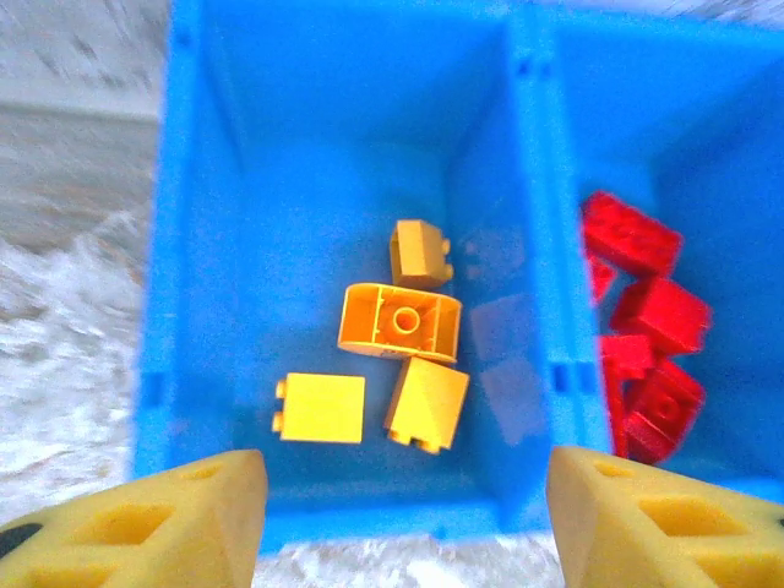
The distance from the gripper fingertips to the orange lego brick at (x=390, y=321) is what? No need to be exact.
Straight-line range from the fingertips to the orange lego brick at (x=390, y=321): 16 cm.

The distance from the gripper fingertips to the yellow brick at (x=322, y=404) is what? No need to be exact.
Straight-line range from the fingertips to the yellow brick at (x=322, y=404): 15 cm.

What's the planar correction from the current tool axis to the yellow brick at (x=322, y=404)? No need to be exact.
The alignment correction needed for the yellow brick at (x=322, y=404) in the gripper frame is 4 cm left and 8 cm down.

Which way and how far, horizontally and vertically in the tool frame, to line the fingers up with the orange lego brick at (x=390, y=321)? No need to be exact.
To center the orange lego brick at (x=390, y=321) on the tool axis, the gripper moves 1 cm left and 5 cm down.

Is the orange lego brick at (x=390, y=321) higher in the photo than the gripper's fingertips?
Yes.

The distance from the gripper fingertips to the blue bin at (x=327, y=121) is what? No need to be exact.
Straight-line range from the fingertips to the blue bin: 24 cm.

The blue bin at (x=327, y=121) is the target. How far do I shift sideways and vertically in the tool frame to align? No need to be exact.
To center the blue bin at (x=327, y=121) on the tool axis, the gripper moves 5 cm left and 4 cm up.

